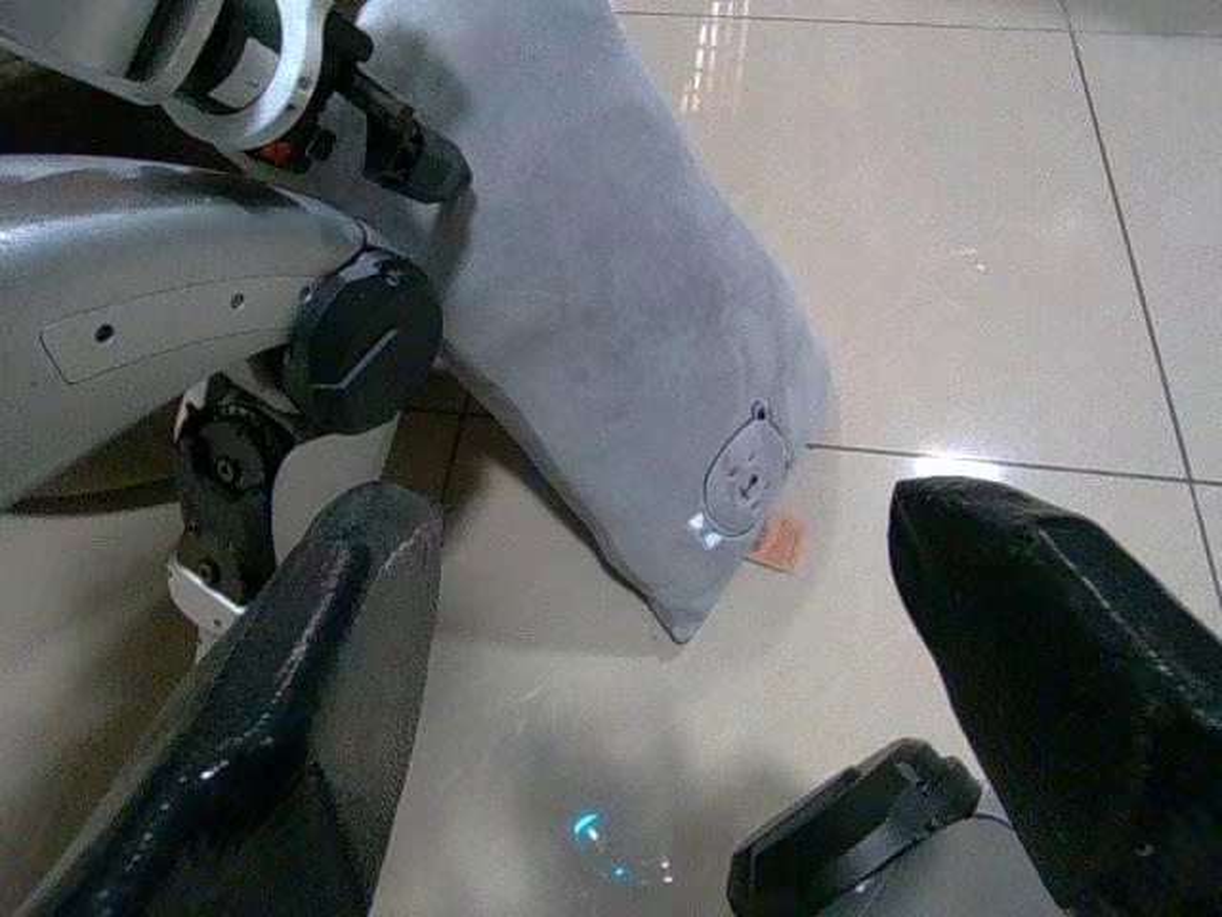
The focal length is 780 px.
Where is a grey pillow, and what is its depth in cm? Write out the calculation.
Pixel: (625, 325)
Endpoints: (460, 377), (703, 175)
Apparent span = √((703 − 460)² + (377 − 175)²) = 316 px
True span ≈ 18.1 cm
Distance = focal length × true span ÷ apparent span = 780 × 18.1 ÷ 316 = 44.7 cm
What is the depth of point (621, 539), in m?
0.485
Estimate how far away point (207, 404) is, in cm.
34.9
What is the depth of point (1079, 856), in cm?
6.9
